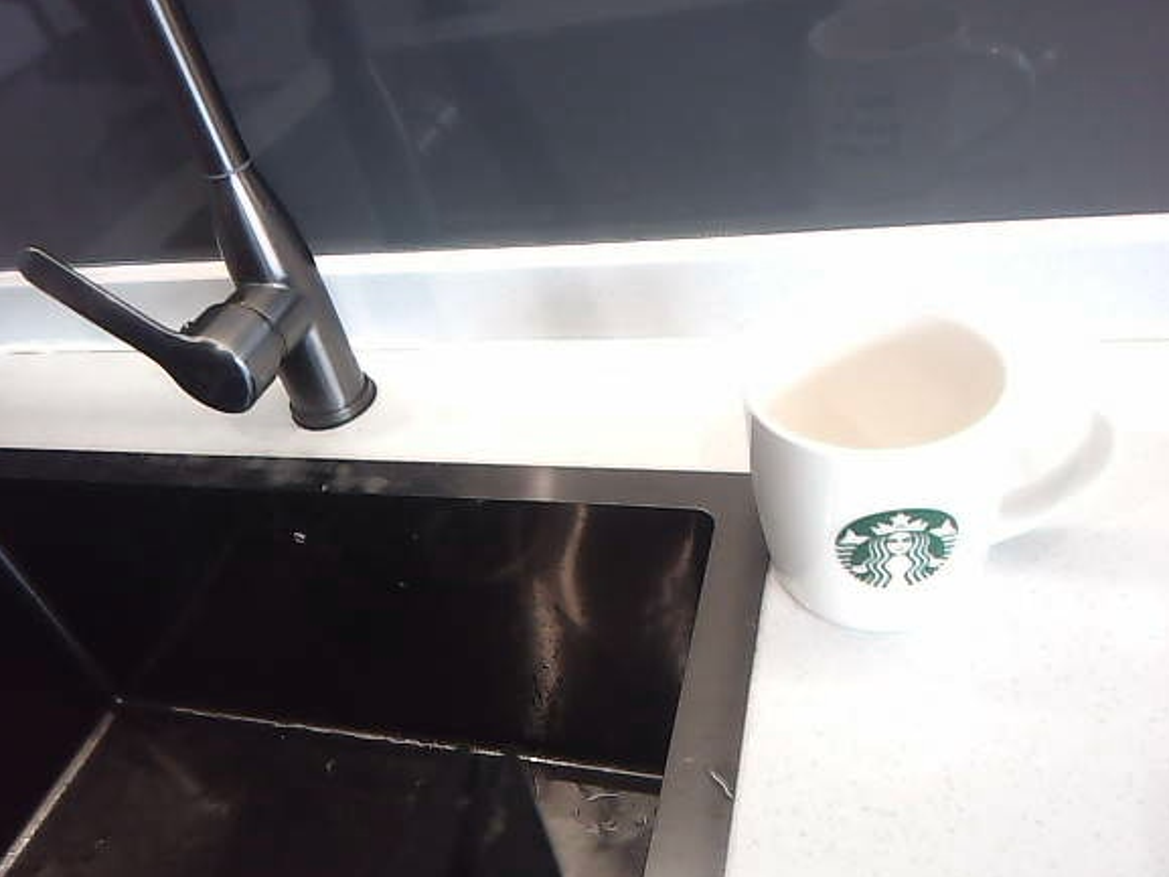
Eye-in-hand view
What gripper opening do I need for the mug at column 892, row 430 in cm? Digits only.
10.8

How far is the faucet from where the picture was taken in cm? Digits only.
44.8

Tell me how far into the scene the angled lever handle sits, measured from the camera. Use cm. Digits only.
41.6

So how far away from us is the mug at column 892, row 430 in this picture in cm? Digits only.
33.3

